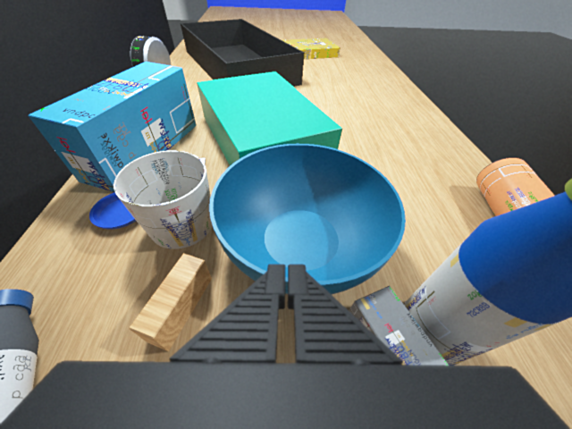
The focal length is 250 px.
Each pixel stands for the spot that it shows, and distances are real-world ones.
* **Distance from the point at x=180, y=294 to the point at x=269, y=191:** 5.9 inches
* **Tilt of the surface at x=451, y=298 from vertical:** 0 deg
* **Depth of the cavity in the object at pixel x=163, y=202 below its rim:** 2.6 inches
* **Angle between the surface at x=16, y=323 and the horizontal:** 62 deg
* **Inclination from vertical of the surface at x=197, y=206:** 4 deg
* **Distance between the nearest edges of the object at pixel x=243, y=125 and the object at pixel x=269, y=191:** 0.4 inches
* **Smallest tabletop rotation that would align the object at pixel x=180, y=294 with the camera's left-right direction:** 71 deg
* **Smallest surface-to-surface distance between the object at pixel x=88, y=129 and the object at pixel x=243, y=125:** 0.7 inches
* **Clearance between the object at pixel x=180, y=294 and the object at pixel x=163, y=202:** 1.1 inches
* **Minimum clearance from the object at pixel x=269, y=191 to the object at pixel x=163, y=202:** 0.4 inches
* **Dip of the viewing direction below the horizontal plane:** 48 deg
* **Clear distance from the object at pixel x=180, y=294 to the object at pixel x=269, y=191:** 0.7 inches
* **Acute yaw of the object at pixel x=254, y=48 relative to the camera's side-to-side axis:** 60 deg
